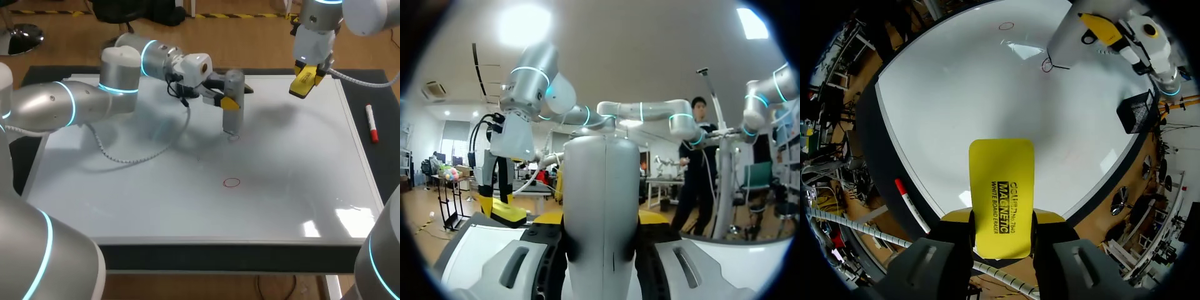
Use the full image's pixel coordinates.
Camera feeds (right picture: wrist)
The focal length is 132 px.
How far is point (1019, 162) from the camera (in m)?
0.09
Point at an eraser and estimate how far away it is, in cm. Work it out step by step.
Location: (1001, 195)
Edge pixels: (971, 199), (1034, 199)
Size in pixels = 1034 - 971 = 63 px
Real size ≈ 4.5 cm
Distance from the camera = focal length × real size / size in pixels = 132 × 4.5 / 63 = 9.4 cm
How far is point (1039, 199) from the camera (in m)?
0.22
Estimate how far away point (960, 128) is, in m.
0.21
